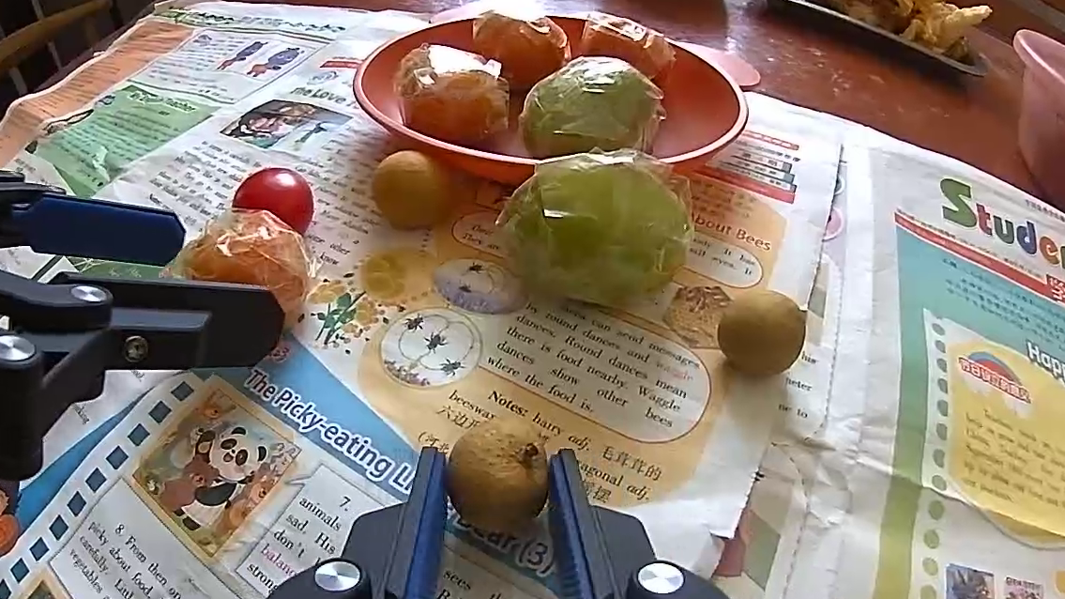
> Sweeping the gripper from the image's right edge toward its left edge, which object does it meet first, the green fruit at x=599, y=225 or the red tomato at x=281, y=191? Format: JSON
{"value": "the green fruit"}
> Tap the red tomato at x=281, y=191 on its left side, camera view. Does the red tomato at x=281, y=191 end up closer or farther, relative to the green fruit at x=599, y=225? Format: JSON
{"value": "closer"}
